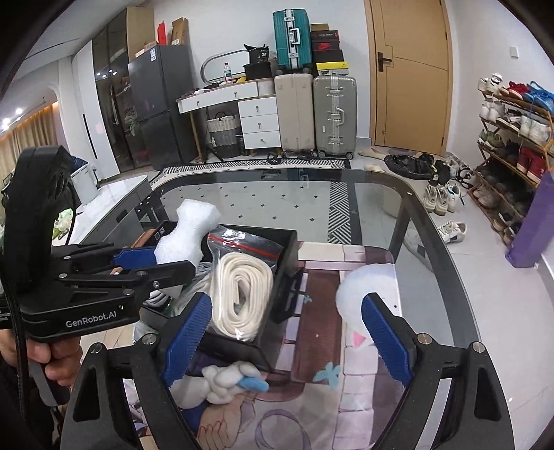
the point at (216, 214) camera distance: 0.19m.
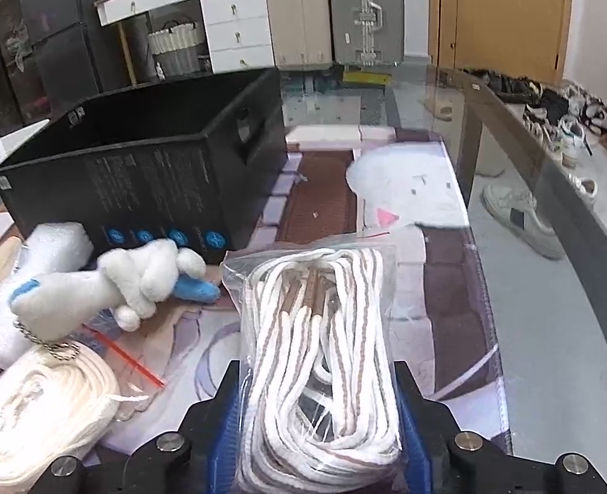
the point at (268, 443) camera distance: 0.09m.
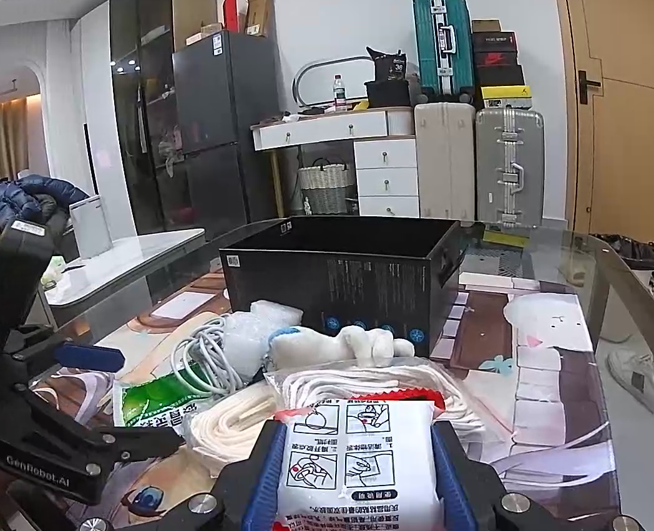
the point at (465, 363) camera distance: 0.25m.
